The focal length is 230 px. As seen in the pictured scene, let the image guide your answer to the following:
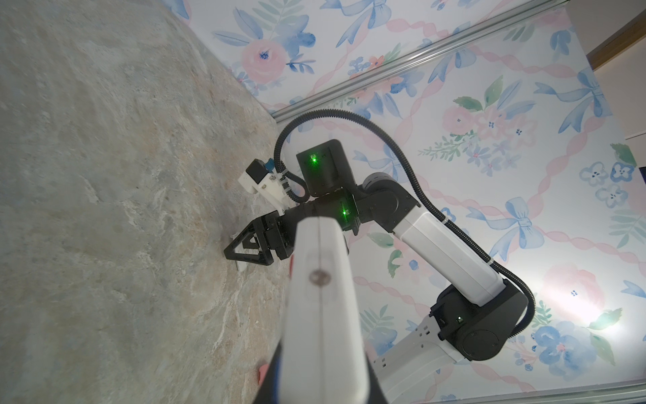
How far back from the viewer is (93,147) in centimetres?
22.0

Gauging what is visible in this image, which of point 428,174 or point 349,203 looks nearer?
point 349,203

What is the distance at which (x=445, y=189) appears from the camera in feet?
2.359

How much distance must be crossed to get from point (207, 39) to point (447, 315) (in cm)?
69.4

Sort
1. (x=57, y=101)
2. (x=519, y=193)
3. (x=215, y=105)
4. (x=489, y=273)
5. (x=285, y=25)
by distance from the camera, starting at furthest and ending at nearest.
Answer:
(x=519, y=193) → (x=285, y=25) → (x=215, y=105) → (x=489, y=273) → (x=57, y=101)

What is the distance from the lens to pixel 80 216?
0.642 ft

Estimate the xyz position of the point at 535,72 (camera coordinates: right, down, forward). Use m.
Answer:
(0.653, -0.378, 0.677)

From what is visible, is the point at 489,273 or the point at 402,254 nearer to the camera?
the point at 489,273

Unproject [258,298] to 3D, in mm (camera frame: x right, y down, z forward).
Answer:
(-110, 161, 424)

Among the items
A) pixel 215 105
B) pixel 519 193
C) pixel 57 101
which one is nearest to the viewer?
pixel 57 101

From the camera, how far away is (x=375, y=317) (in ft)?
2.476

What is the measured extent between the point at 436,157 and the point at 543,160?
0.285 meters

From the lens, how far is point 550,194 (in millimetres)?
646

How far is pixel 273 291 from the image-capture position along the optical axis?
0.478m

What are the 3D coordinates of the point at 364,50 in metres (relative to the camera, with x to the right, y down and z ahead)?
(0.140, -0.436, 0.672)

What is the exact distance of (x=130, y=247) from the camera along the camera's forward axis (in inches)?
8.98

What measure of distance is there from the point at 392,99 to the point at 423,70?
0.429 ft

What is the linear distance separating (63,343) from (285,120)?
785 millimetres

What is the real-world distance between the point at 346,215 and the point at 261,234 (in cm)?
12.6

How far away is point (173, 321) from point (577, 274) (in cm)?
95.7

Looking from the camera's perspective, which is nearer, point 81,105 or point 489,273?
point 81,105

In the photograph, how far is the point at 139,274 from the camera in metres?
0.230

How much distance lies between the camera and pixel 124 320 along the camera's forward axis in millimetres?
207
